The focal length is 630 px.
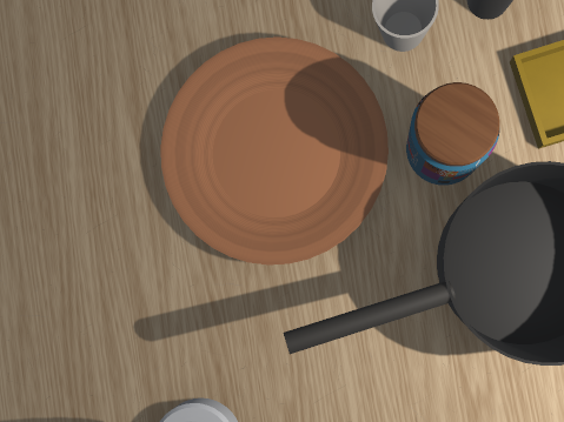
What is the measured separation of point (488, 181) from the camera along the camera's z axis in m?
0.606

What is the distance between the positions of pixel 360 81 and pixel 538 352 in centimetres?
36.0

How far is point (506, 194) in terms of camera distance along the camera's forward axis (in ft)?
2.325

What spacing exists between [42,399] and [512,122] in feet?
2.145

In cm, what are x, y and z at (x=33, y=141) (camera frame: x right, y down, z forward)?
(-30.7, -8.6, 81.0)

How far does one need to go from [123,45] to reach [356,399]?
51.7 cm

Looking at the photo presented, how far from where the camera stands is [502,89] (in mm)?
723

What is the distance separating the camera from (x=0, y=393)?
79.1 centimetres

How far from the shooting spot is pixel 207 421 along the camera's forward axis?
0.712 m

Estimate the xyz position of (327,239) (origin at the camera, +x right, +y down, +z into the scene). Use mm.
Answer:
(53, 33, 721)

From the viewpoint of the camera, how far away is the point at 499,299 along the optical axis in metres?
0.700

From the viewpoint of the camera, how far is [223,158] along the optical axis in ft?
2.513

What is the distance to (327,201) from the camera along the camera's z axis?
2.424 ft

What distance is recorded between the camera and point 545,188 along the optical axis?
2.303ft

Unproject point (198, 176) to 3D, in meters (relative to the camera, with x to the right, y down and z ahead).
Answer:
(-0.099, -0.041, 0.763)
